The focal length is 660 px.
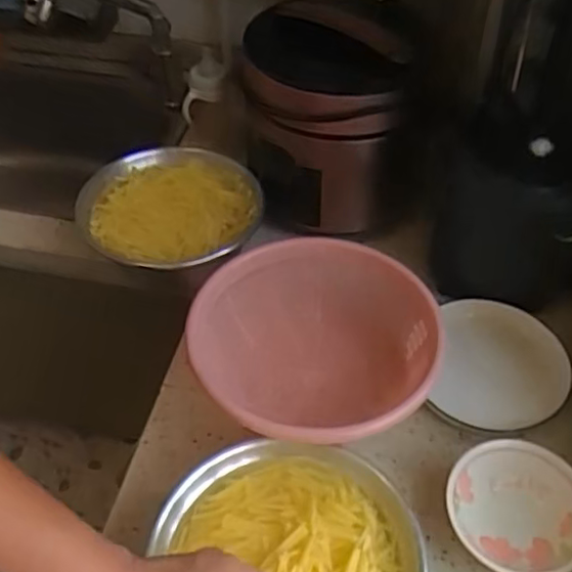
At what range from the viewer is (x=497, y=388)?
0.912 m

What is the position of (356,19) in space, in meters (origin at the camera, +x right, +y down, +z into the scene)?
(0.094, -0.346, 0.890)

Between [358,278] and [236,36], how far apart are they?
0.603m

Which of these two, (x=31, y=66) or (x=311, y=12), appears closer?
(x=311, y=12)

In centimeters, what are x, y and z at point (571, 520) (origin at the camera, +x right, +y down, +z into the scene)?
(30.3, 24.8, 66.6)

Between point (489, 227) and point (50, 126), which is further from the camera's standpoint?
point (50, 126)

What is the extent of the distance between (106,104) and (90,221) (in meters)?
0.500

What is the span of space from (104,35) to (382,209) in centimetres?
60.8

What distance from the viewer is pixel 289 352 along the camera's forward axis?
2.790 feet

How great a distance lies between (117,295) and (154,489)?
368 millimetres

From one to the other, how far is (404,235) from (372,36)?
26.9cm

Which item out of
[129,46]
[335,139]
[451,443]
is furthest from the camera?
[129,46]

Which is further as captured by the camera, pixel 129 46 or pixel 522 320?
pixel 129 46

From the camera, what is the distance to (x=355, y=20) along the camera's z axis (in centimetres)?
88.5

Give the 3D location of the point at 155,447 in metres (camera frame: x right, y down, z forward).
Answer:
(-0.152, 0.189, 0.761)

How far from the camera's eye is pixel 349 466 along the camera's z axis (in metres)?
0.664

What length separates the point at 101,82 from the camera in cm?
129.7

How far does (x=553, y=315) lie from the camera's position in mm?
889

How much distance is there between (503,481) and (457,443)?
7.5cm

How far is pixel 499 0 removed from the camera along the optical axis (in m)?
0.702

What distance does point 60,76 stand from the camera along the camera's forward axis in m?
1.326

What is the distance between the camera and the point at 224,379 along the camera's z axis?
2.653 ft

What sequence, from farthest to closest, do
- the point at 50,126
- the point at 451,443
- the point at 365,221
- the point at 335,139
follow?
the point at 50,126
the point at 365,221
the point at 335,139
the point at 451,443
